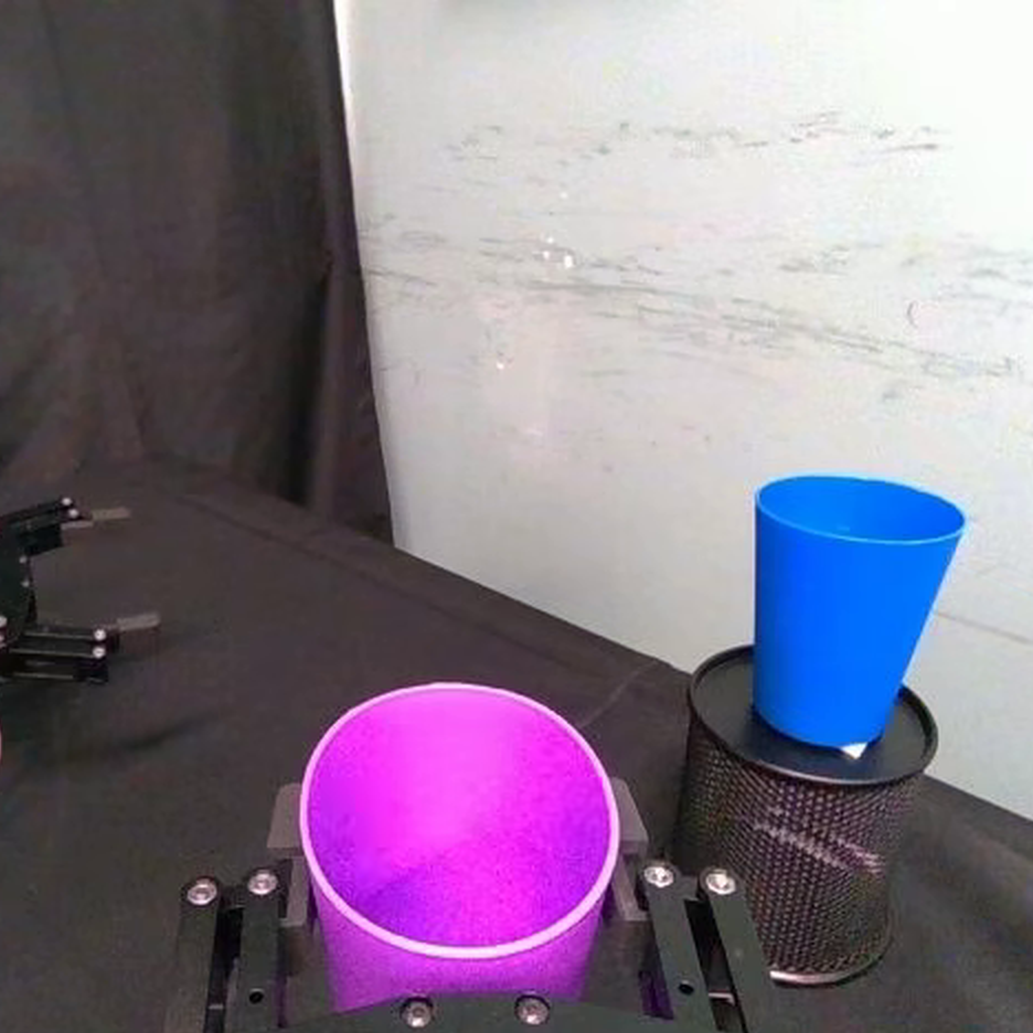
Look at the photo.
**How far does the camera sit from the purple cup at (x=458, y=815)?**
17.1 centimetres.

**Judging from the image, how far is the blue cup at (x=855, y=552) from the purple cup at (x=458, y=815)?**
16.5 centimetres.

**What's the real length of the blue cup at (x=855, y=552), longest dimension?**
9.3 centimetres.

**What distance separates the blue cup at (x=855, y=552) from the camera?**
26.2 centimetres.

